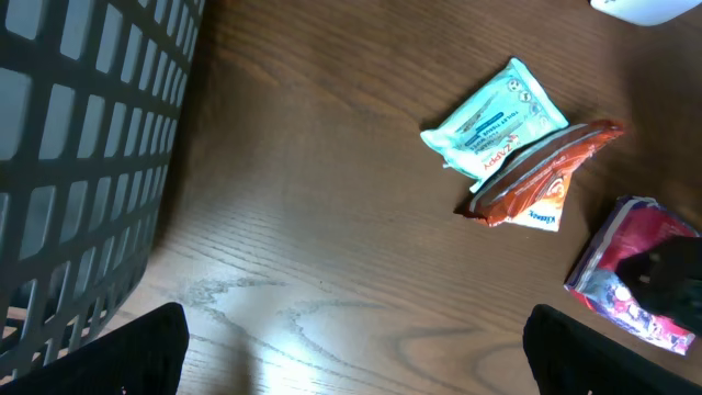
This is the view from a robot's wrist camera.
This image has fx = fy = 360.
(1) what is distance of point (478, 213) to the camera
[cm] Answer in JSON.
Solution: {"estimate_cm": 33.9}
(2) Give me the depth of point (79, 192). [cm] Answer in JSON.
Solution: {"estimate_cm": 15.7}
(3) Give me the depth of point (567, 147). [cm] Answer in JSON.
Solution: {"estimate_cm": 33.2}
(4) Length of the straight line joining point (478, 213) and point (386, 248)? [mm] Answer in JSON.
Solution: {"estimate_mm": 97}
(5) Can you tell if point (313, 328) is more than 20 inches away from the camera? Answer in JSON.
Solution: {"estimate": false}
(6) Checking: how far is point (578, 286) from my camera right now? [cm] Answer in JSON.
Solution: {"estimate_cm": 38.8}
